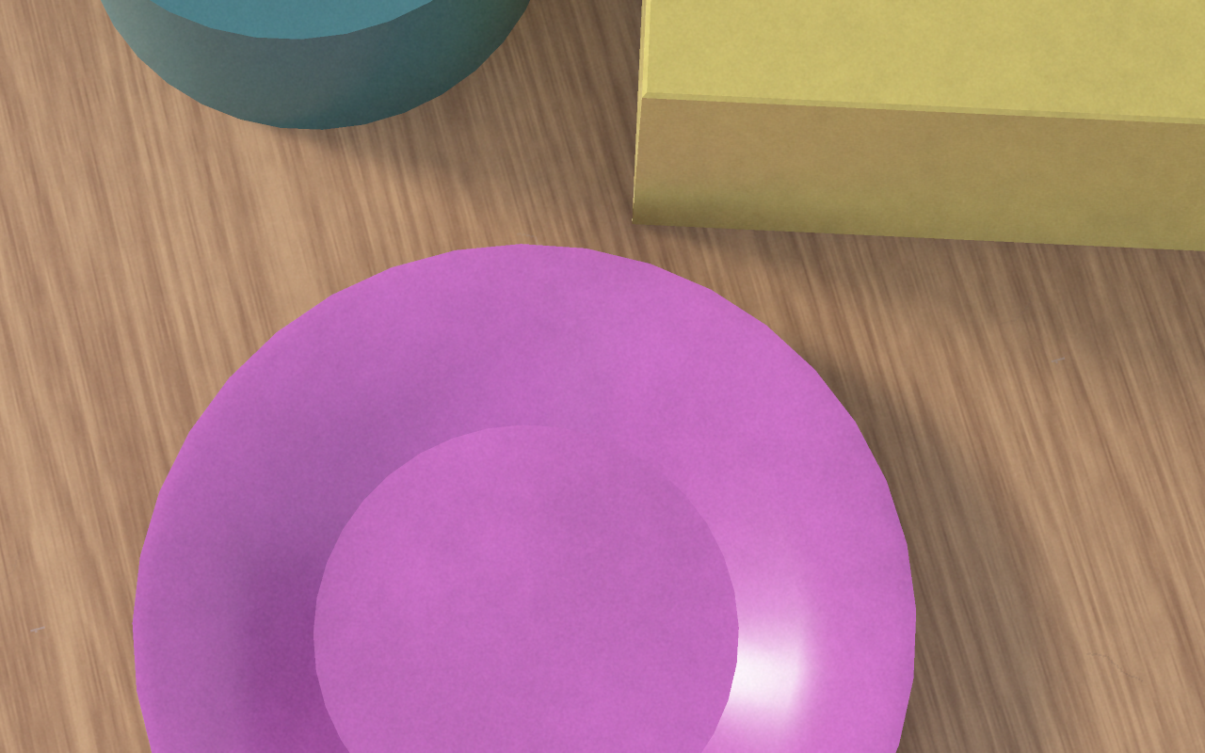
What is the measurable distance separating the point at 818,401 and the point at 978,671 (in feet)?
0.20

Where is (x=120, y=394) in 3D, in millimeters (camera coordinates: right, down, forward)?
(-95, 4, 538)

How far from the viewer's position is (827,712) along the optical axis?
0.51 meters

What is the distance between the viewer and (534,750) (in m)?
0.52

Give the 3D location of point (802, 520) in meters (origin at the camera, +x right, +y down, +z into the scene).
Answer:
(0.038, 0.028, 0.521)

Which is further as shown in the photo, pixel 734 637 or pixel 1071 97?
pixel 734 637

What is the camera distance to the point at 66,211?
0.55 m

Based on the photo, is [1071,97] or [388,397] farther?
[388,397]

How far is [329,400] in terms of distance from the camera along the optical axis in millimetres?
525

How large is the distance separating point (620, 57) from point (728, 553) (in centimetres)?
10.6

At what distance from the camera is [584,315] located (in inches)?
20.80

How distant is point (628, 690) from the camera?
52.0cm

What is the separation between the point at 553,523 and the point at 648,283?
0.05 m

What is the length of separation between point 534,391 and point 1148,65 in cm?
13.4

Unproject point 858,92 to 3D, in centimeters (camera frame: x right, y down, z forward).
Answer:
(4.5, -5.0, 48.0)

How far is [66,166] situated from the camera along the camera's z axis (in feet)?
1.81

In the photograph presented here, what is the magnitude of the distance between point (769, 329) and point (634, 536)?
0.156 ft

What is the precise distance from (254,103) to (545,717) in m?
0.14

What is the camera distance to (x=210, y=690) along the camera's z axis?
0.51 meters

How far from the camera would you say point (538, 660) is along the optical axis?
20.52 inches
